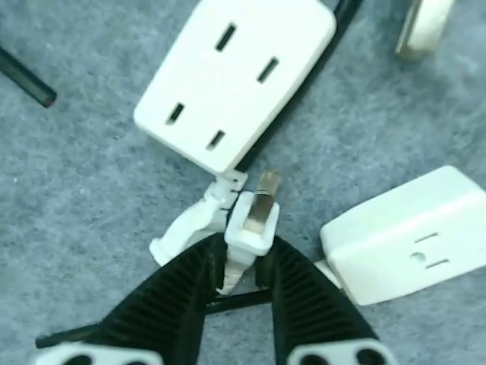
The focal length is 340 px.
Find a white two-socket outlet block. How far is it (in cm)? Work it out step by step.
Pixel: (235, 74)
Endpoints: (180, 32), (287, 102)
Size in pixels = √((287 − 180)² + (102 − 32)²) = 128 px
Physical size ≈ 2.9 cm
Distance = focal length × physical size / size in pixels = 340 × 2.9 / 128 = 7.7 cm
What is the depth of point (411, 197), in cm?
10.4
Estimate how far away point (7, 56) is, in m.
0.090
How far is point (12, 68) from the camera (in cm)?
9.0
